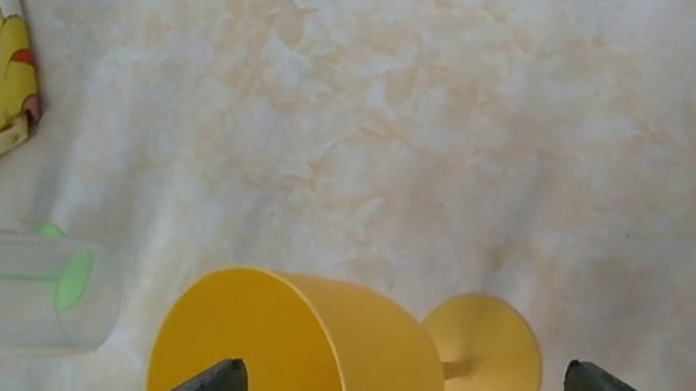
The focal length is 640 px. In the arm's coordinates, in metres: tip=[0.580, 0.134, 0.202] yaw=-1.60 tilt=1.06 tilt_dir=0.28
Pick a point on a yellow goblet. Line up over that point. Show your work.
Yellow goblet: pixel (352, 378)
Spot straight below the gripper: (588, 356)
Gap right in the picture: about -0.026 m
Gap up in the picture: about -0.005 m
Picture right, in the arm's axes = (cos(yaw), sin(yaw)) = (cos(-1.60), sin(-1.60)) = (-0.029, -1.000)
Picture up, in the arm's axes = (-sin(yaw), cos(yaw)) = (1.000, -0.029)
Move = gap right * picture right + gap up * picture up = -0.026 * (-0.029, -1.000) + (-0.005) * (1.000, -0.029) = (-0.004, 0.026) m
Target = tip + move = (0.580, 0.134) + (-0.004, 0.026) = (0.576, 0.160) m
Length of the move = sqrt((-0.004)^2 + 0.026^2) = 0.026 m
Lined up already (within 0.02 m)? 0.026 >= 0.02, so no
